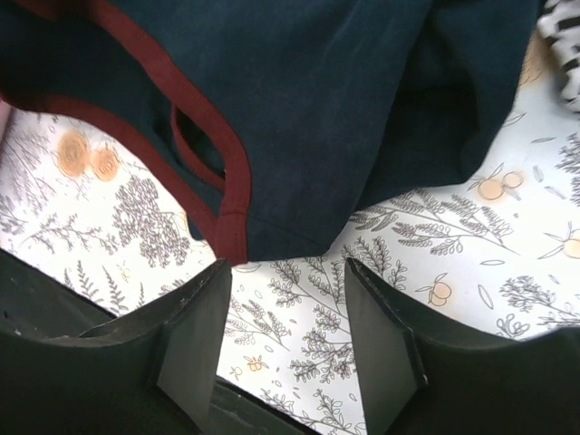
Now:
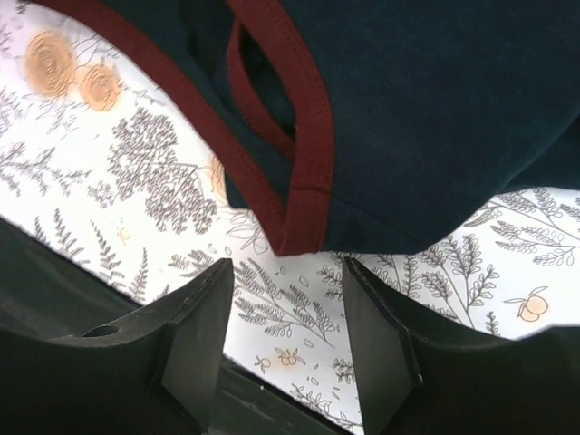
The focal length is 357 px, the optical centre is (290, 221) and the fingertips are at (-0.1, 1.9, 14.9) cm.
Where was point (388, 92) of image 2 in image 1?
[278, 136]
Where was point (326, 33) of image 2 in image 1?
[231, 103]
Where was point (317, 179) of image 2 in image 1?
[237, 205]
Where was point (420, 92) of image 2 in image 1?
[298, 132]
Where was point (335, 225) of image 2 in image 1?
[253, 238]
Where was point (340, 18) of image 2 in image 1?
[237, 92]
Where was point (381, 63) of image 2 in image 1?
[269, 117]
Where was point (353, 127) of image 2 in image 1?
[261, 164]
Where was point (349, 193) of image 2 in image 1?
[260, 212]
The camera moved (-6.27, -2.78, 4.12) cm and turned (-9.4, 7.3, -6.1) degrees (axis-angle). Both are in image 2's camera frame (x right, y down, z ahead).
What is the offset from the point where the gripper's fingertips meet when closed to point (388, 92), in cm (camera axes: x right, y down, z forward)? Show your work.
In image 1: (278, 136)
Lens distortion: small
Without the rotation = (278, 136) rotated by (9.4, -7.3, 6.1) degrees = (243, 66)
Parallax in x = 243 − 388 = -145 px
Pixels from centre = 243 − 290 = -47 px
Depth = (focal length × move right − pixels from centre × move ahead) ÷ parallax = (357 × (-6.27) − (-47) × 4.12) ÷ (-145) = (-2238.39 − (-193.64)) ÷ (-145) = -2044.75 ÷ (-145) = 14.1 cm
Right of the camera = (x − centre x) × depth ÷ focal length = (388 − 290) × 14.1 ÷ 357 = 3.9 cm
Down from the camera = (y − centre y) × depth ÷ focal length = (92 − 221) × 14.1 ÷ 357 = -5.1 cm
From the fingertips = (right, down, depth) − fingertips = (3.9, -5.1, 14.1) − (-0.1, 1.9, 14.9) = (4.0, -7.0, -0.8) cm
Between the fingers? no
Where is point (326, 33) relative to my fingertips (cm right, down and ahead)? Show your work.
In image 1: (231, 103)
Lens distortion: small
Without the rotation = (231, 103) rotated by (9.4, -7.3, 6.1) degrees = (194, 20)
Parallax in x = 194 − 326 = -132 px
Pixels from centre = 194 − 290 = -96 px
Depth = (focal length × move right − pixels from centre × move ahead) ÷ parallax = (357 × (-6.27) − (-96) × 4.12) ÷ (-132) = (-2238.39 − (-395.52)) ÷ (-132) = -1842.87 ÷ (-132) = 14.0 cm
Right of the camera = (x − centre x) × depth ÷ focal length = (326 − 290) × 14.0 ÷ 357 = 1.4 cm
Down from the camera = (y − centre y) × depth ÷ focal length = (33 − 221) × 14.0 ÷ 357 = -7.4 cm
From the fingertips = (right, down, depth) − fingertips = (1.4, -7.4, 14.0) − (-0.1, 1.9, 14.9) = (1.5, -9.3, -0.9) cm
Between the fingers? no
